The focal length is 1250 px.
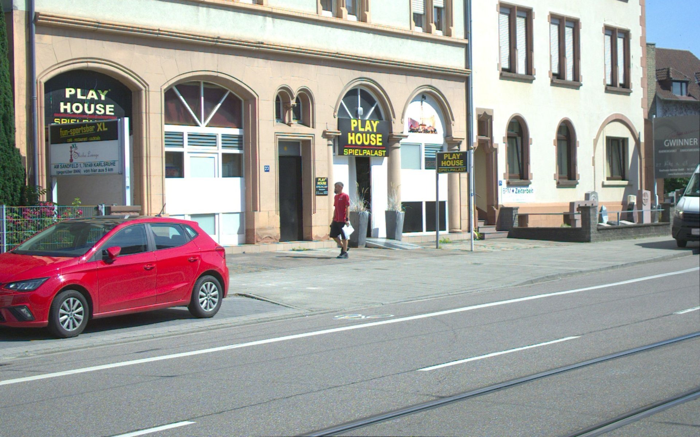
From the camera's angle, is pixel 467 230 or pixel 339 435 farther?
pixel 467 230

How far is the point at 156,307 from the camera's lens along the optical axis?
16.7 metres

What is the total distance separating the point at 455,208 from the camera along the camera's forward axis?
3579 centimetres

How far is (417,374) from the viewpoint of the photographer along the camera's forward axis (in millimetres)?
11237

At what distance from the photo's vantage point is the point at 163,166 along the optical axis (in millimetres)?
26755

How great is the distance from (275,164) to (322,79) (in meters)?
2.82

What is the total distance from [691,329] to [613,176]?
29.3m

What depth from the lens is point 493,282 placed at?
23.8 metres

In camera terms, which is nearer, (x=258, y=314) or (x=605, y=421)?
(x=605, y=421)

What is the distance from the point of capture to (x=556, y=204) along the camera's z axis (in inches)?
1577

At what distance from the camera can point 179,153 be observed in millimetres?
27524

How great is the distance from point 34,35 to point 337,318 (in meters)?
9.57

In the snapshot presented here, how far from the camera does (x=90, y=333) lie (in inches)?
616

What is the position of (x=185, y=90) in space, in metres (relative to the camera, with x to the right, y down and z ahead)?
(-3.60, -2.74, 27.75)

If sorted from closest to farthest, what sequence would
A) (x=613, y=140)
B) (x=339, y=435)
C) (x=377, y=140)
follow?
1. (x=339, y=435)
2. (x=377, y=140)
3. (x=613, y=140)

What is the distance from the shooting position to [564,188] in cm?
4050

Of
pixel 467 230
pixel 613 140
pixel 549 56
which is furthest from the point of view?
pixel 613 140

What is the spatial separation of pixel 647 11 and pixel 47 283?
113ft

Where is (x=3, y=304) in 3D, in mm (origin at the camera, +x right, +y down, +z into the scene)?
(-4183, 1100, 15189)

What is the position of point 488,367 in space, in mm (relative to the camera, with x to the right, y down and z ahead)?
(1308, 1421, 11588)

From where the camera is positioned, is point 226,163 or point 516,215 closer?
point 226,163

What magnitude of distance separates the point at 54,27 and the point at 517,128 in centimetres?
1760

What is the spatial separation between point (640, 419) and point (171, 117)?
19.4 m
